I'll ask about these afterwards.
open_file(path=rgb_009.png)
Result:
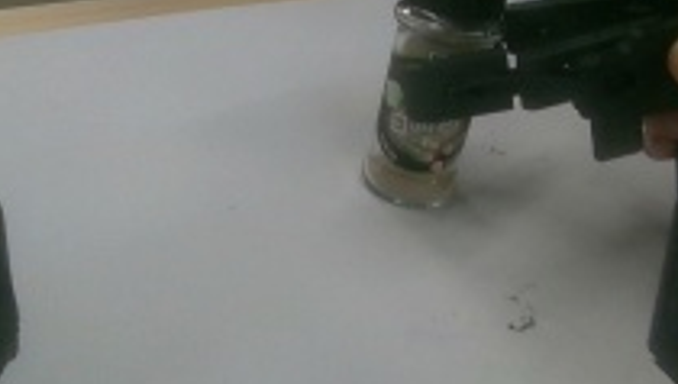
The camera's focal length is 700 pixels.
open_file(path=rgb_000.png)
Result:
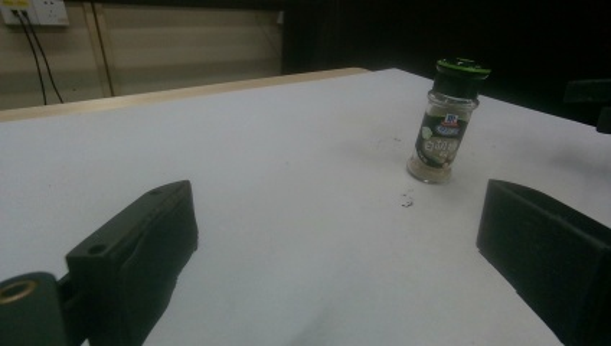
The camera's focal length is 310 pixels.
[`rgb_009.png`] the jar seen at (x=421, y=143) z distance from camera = 28.5 cm
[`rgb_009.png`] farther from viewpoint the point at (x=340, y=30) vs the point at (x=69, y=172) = The point at (x=340, y=30)
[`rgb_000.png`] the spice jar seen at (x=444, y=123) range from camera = 26.9 cm
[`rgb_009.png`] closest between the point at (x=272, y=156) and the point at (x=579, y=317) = The point at (x=579, y=317)
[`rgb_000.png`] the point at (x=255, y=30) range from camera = 171.6 cm
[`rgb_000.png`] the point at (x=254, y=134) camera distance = 34.1 cm
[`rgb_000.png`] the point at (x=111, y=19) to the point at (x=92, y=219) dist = 136.7 cm
